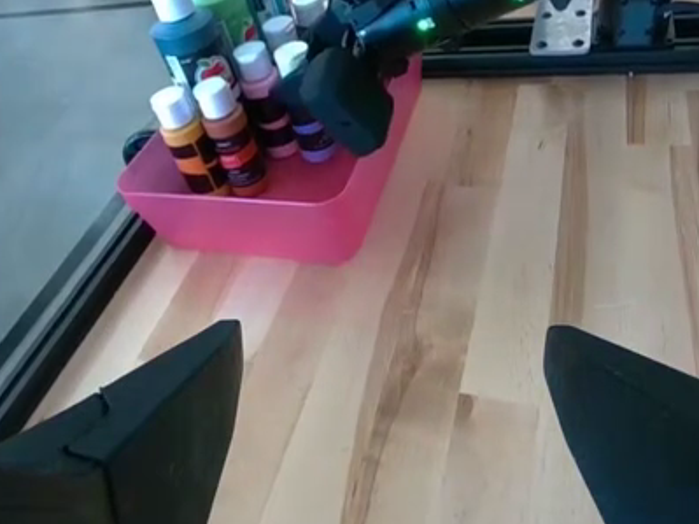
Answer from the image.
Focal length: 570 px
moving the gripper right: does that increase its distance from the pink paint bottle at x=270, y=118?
yes
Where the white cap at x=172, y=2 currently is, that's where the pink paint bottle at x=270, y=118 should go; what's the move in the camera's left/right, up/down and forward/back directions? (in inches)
left: 2.4in, up: 2.7in, back: 2.7in
